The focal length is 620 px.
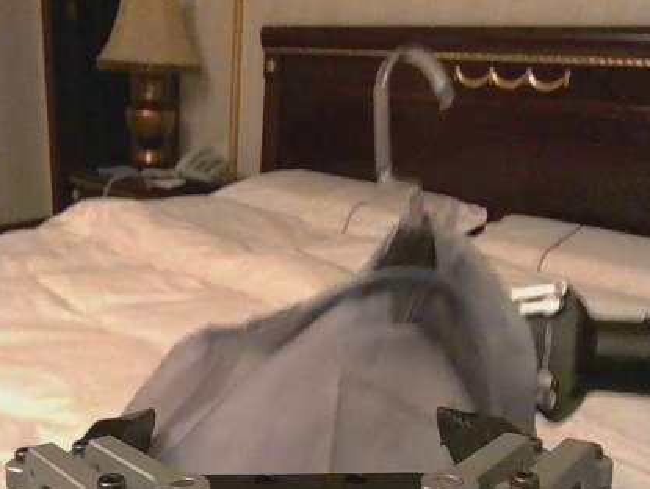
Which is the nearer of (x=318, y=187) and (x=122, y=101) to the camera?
(x=318, y=187)

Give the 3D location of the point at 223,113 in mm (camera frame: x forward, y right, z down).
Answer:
(2728, -454, -577)

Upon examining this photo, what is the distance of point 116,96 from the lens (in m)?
3.539

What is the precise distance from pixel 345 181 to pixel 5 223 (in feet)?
7.890

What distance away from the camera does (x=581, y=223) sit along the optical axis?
1874 millimetres

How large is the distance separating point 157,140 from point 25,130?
1386 millimetres

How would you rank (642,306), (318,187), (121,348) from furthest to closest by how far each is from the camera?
(318,187)
(642,306)
(121,348)

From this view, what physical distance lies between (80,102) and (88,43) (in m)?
0.342

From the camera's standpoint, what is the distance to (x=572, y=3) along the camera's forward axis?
184.8 cm

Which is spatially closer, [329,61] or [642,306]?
[642,306]

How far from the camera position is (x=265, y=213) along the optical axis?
5.764 ft

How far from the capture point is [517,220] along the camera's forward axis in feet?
5.998

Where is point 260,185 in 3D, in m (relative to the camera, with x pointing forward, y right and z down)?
(2.113, -0.223, -0.200)

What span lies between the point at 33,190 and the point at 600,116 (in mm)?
3166

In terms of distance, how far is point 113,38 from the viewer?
2511 mm

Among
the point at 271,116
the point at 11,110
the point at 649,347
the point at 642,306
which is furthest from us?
the point at 11,110

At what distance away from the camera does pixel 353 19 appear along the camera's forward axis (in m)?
2.265

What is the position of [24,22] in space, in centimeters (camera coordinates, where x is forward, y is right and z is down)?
(342.9, -172.0, -127.2)

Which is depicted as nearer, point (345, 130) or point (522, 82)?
point (522, 82)

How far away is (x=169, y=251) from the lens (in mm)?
1426

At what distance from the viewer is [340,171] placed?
2.347 metres

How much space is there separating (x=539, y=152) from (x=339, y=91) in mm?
748

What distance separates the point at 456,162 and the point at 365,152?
34.7 centimetres
